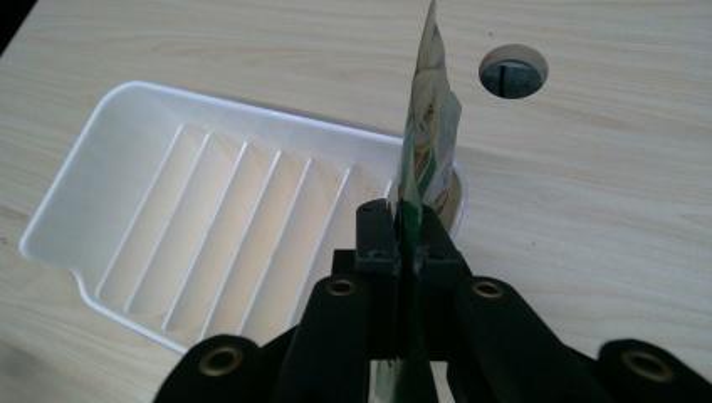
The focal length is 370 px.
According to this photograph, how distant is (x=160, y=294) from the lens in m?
0.232

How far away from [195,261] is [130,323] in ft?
0.195

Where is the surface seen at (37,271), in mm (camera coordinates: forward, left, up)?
(320, 280, -61)

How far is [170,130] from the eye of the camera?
0.849 feet

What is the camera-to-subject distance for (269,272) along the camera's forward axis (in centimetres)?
20.8

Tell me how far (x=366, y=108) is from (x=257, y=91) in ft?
0.336

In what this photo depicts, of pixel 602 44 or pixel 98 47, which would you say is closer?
pixel 602 44

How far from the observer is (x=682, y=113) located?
23.7 cm

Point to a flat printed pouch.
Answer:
(430, 126)

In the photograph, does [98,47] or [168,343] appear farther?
[98,47]

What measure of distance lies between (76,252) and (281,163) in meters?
0.148

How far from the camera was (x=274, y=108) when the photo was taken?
0.312 metres

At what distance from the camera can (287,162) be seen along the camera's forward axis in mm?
230

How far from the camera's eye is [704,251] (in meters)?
0.213

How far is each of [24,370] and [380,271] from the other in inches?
14.49

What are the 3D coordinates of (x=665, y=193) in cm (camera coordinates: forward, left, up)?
(22.6, -19.4, 0.5)

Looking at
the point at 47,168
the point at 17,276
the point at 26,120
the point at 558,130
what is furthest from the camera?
the point at 26,120

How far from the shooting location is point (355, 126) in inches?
11.39
